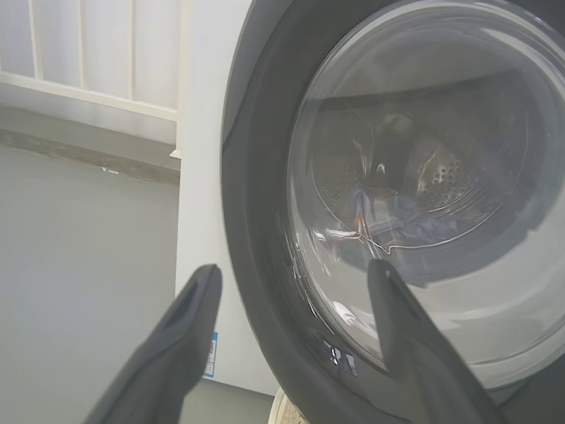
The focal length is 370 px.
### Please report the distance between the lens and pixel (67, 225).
Approximately 40.1 in.

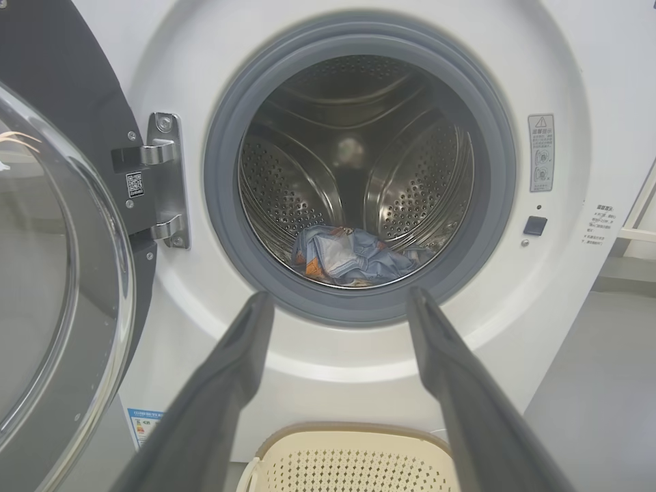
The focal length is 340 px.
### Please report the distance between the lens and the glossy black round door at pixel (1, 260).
Approximately 7.5 in.

